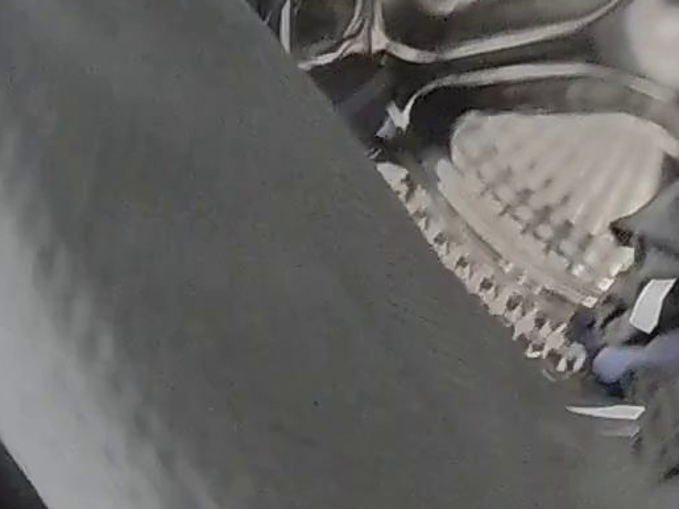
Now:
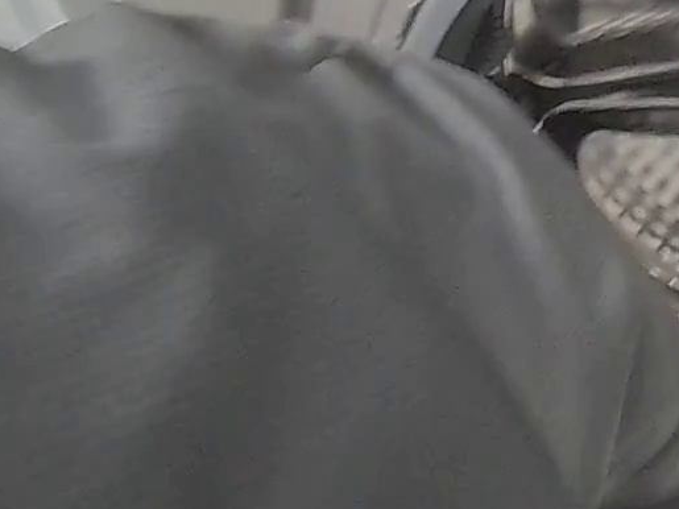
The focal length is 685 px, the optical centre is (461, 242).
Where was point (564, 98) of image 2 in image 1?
[435, 74]
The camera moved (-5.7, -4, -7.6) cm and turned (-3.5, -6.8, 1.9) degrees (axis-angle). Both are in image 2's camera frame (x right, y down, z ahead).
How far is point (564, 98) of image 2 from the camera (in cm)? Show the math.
Same point in image 1: (435, 74)
Lens distortion: small
Without the rotation = (435, 74) rotated by (3.5, 6.8, -1.9) degrees = (510, 28)
Shift in y = 28 - 98 = -70 px
Pixels from centre = 28 - 242 = -214 px
Depth = (focal length * move down - pixels from centre * move ahead) / shift = (685 * (-4) - (-214) * (-7.6)) / (-70) = (-2740 - 1626.4) / (-70) = -4366.4 / (-70) = 62.4 cm
